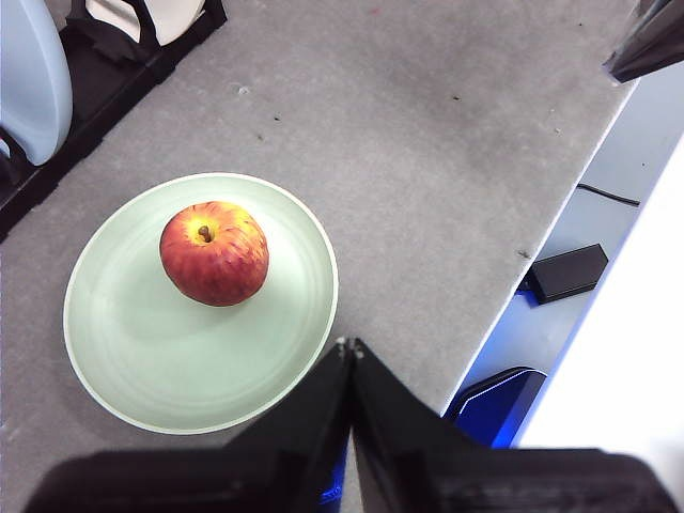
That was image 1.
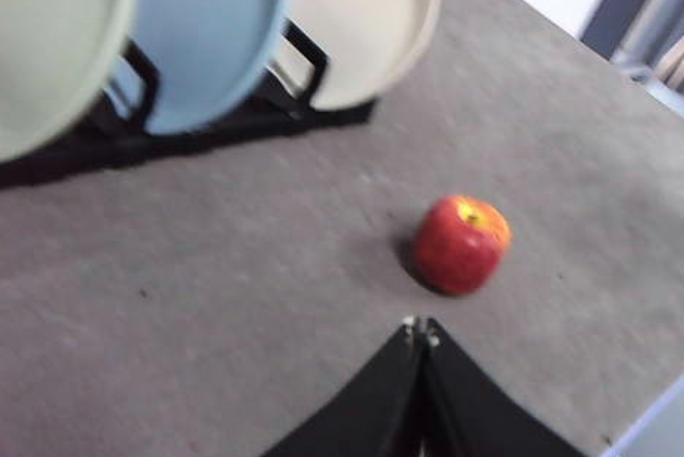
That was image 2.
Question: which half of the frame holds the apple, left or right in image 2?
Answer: right

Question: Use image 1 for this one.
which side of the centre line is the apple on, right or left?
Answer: left

